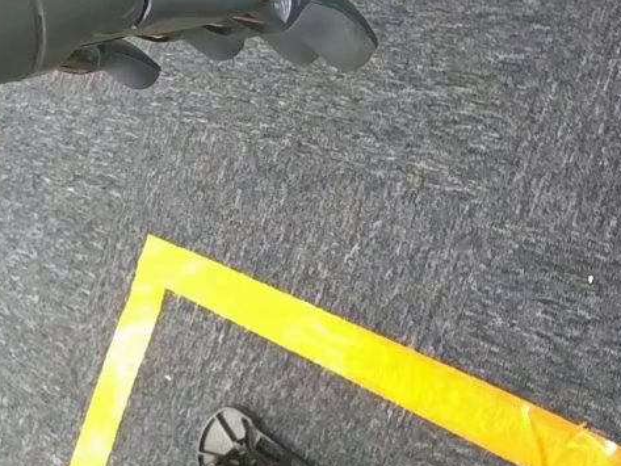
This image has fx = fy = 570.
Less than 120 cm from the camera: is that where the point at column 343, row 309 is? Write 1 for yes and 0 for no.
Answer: 1
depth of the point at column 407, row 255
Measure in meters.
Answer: 0.624 m
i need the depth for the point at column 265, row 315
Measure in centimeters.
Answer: 67.9 cm
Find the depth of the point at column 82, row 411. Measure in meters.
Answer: 0.782 m
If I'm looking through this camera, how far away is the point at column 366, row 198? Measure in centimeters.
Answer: 64.5 cm
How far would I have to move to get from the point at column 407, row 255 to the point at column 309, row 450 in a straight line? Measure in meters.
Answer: 0.247 m
